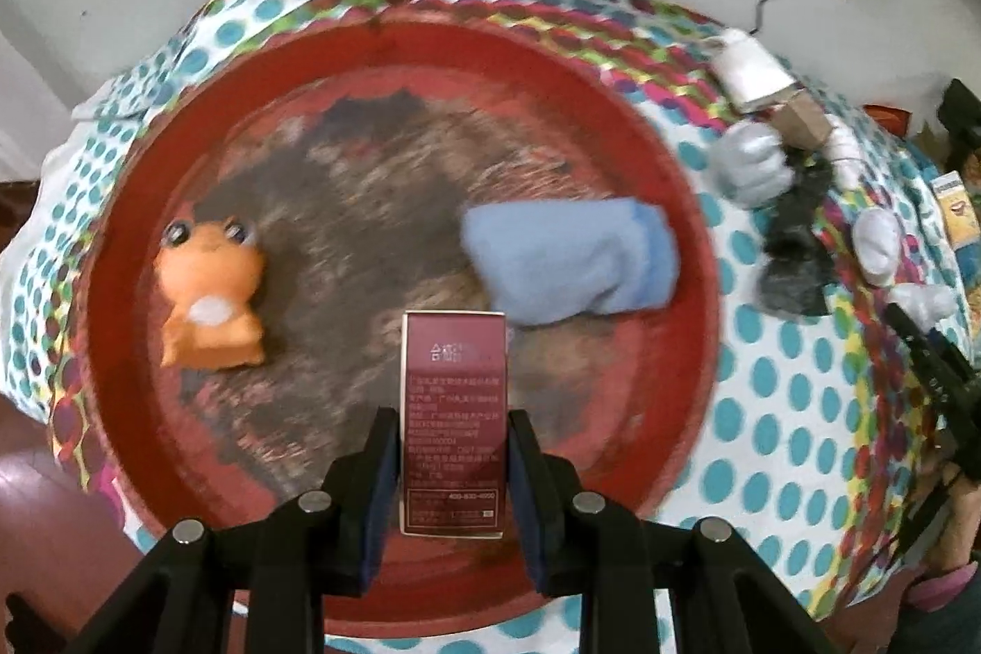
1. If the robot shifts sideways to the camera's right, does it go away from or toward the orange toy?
Away from.
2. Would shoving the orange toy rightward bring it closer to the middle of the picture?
Yes.
